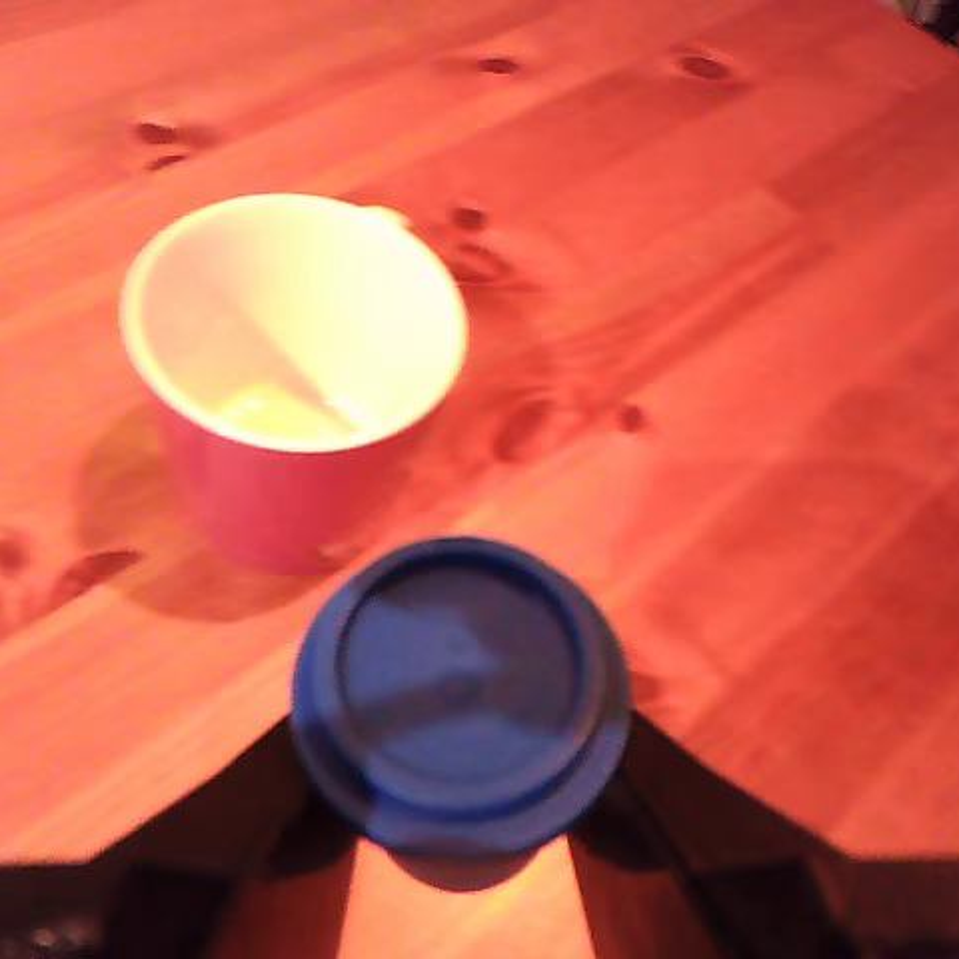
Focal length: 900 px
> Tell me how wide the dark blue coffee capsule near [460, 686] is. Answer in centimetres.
4 cm
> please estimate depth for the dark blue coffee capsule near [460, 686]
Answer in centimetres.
9 cm
